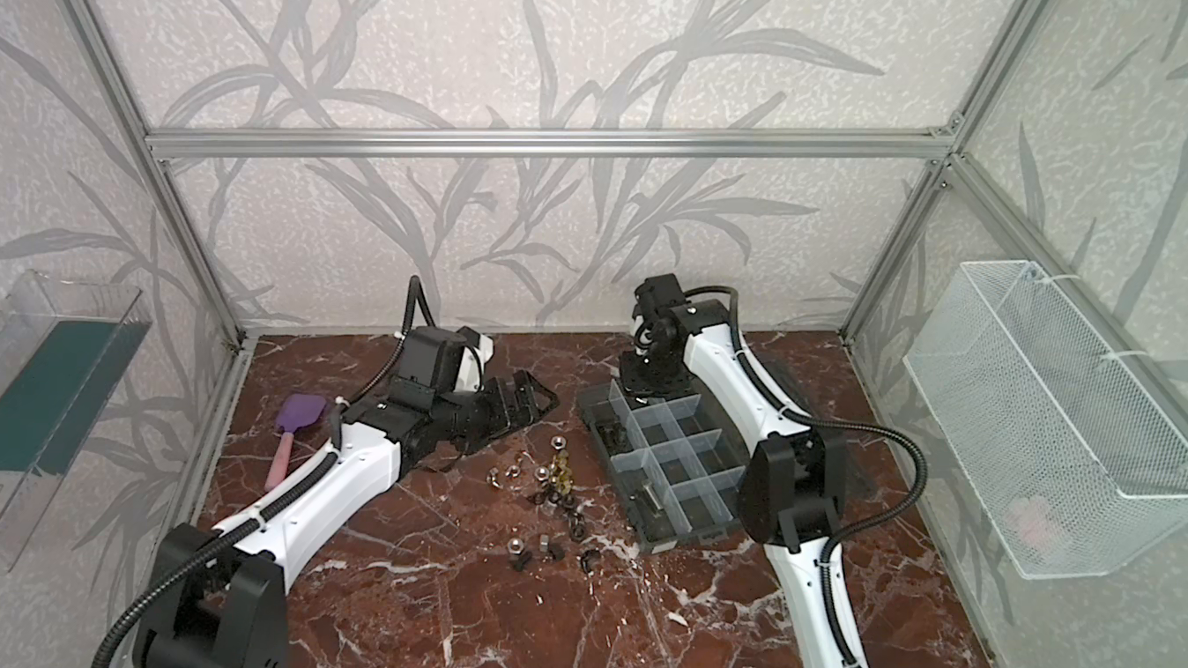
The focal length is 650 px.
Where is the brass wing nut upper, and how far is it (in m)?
(564, 478), 1.024 m
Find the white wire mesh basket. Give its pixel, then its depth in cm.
(1064, 474), 78.7 cm
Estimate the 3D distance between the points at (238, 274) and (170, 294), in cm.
13.0
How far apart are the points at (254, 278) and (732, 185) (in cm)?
85.0
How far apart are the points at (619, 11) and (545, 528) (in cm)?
72.5
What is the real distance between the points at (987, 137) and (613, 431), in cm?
68.8
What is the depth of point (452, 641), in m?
0.870
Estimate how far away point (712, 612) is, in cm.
89.7
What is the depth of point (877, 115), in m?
0.962
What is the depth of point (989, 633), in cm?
92.4
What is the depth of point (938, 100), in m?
0.943
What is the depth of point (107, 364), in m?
0.704
